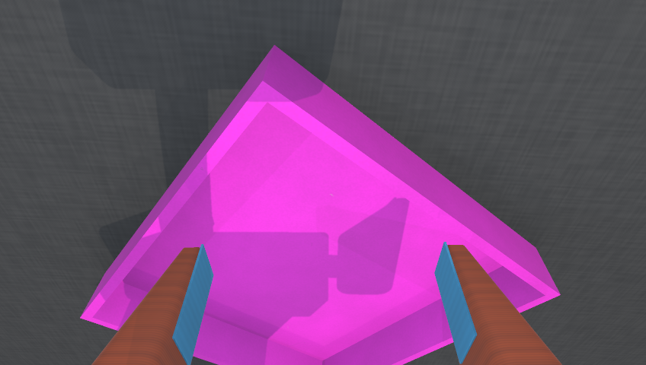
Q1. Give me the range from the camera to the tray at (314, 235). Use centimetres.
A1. 14.7 cm

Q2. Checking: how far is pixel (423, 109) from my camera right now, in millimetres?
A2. 113 mm

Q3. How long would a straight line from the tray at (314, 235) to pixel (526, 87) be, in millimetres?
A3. 88 mm

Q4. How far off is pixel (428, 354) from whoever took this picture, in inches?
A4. 8.5 in

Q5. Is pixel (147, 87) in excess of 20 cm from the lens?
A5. No

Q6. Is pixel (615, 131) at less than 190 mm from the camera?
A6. Yes

